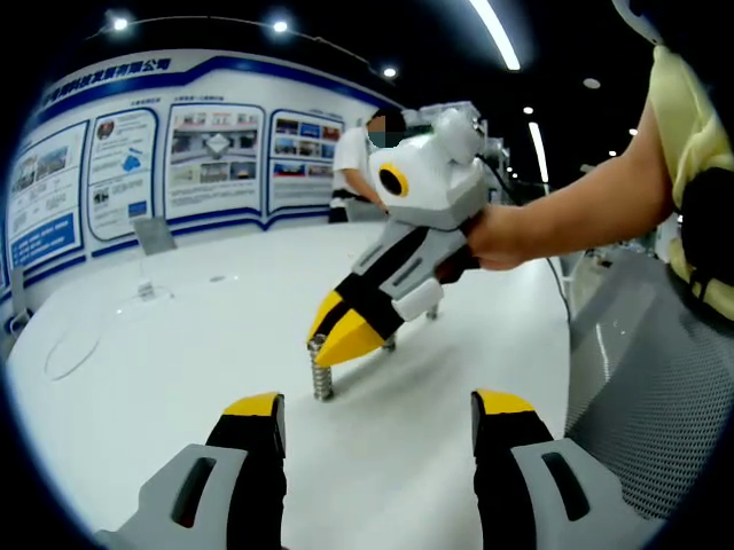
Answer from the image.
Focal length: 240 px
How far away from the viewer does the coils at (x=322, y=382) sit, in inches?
approximately 7.2 inches

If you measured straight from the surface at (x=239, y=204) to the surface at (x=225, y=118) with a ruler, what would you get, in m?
approximately 0.849 meters

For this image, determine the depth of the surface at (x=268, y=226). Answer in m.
approximately 2.215 meters

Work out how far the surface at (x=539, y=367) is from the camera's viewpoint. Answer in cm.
approximately 21.8 centimeters

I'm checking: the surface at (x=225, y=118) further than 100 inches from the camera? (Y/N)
N

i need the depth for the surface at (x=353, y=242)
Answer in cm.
approximately 83.7 centimeters

